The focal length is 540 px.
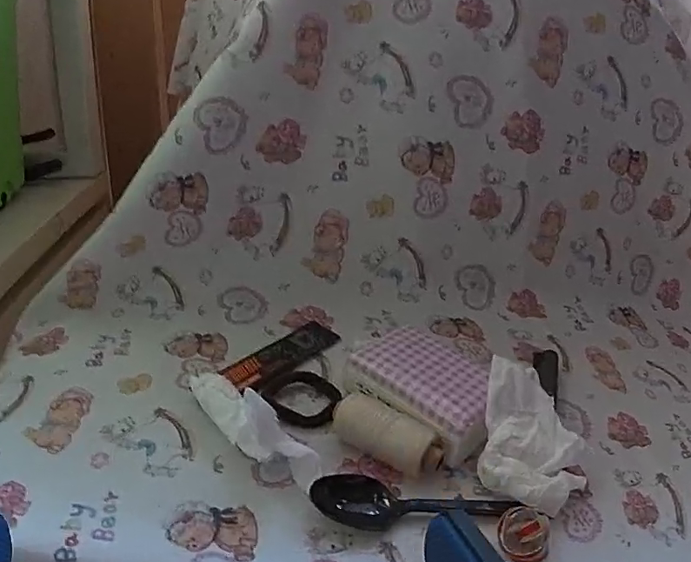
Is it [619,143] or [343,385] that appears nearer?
[343,385]

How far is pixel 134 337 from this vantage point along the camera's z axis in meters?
0.301

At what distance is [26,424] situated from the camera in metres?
0.224

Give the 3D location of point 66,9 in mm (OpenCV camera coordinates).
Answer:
(-244, -274, 415)

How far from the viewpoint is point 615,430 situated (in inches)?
10.90

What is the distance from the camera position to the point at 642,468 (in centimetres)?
25.0

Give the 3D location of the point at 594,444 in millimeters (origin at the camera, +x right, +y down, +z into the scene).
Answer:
(142, 82, 265)

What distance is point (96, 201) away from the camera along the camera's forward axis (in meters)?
0.506

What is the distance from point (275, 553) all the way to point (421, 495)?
72 millimetres

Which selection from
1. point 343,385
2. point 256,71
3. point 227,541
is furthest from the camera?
point 256,71

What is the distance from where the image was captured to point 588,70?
0.333 m

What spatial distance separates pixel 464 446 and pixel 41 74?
1.646 ft

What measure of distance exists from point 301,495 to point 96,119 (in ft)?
1.443

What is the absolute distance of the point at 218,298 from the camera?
344 millimetres

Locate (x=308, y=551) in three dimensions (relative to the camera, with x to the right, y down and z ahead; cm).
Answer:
(-1.1, 10.4, 18.9)

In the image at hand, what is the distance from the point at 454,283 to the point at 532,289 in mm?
66

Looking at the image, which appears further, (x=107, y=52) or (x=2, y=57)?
(x=107, y=52)

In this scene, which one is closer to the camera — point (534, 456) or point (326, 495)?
point (326, 495)

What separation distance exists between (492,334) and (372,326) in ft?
0.272

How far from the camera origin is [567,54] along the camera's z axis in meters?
0.327

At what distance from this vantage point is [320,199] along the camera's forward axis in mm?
354

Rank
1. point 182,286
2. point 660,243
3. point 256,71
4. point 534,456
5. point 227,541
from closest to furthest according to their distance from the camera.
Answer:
point 227,541 < point 534,456 < point 256,71 < point 182,286 < point 660,243

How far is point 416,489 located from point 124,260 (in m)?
0.225
